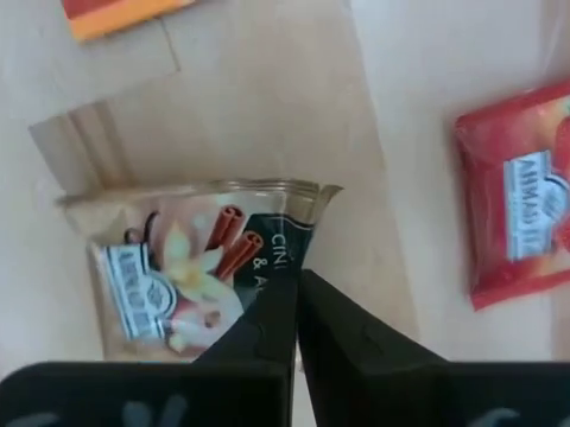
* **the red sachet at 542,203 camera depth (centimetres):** 12
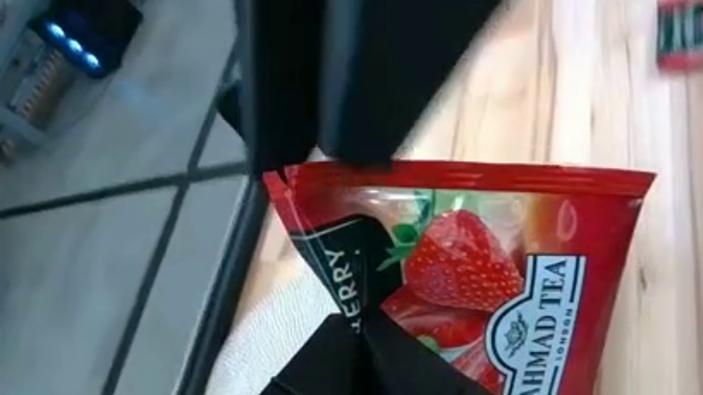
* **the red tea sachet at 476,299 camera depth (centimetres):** 11
